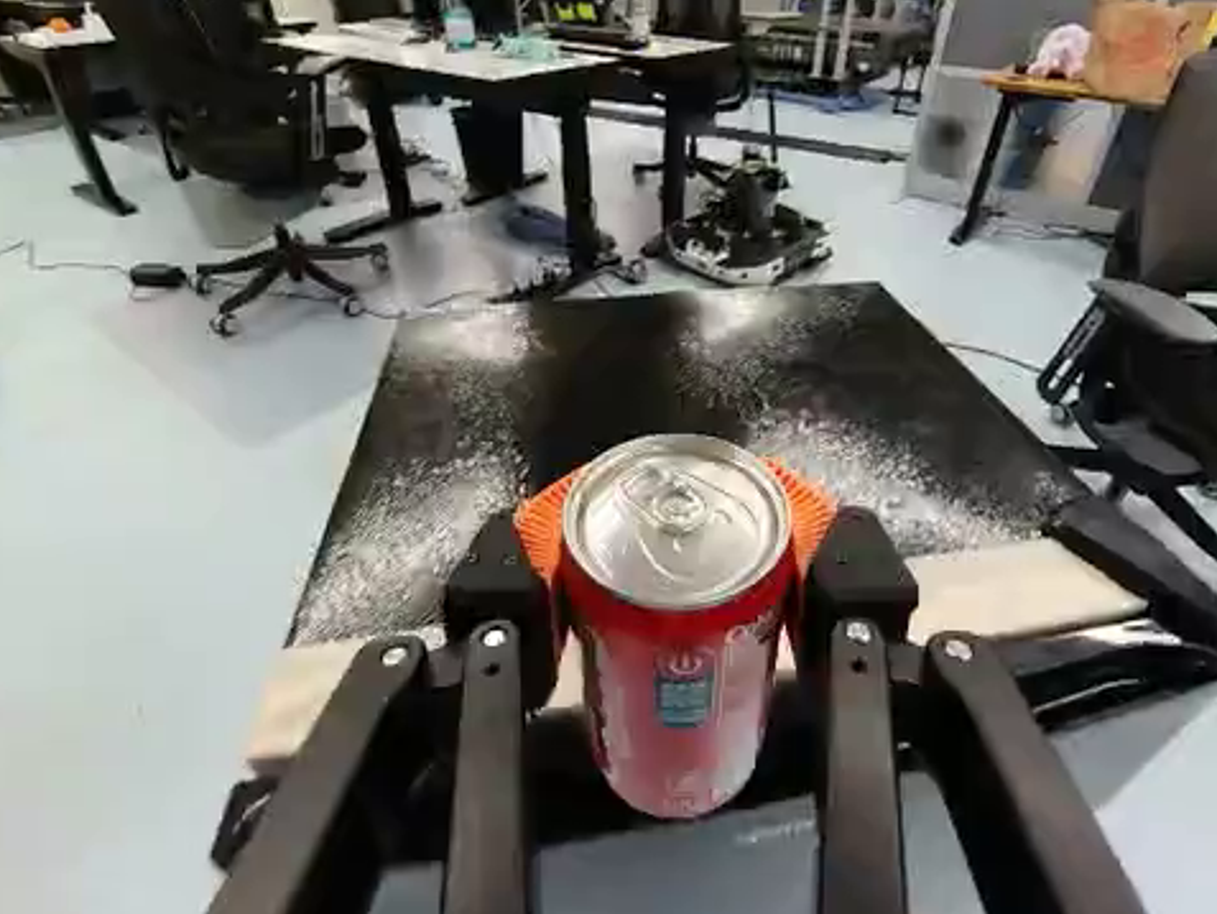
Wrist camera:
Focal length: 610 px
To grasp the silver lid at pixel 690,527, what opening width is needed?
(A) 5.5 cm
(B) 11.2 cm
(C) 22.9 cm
A
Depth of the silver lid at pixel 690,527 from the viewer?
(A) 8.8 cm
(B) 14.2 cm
B
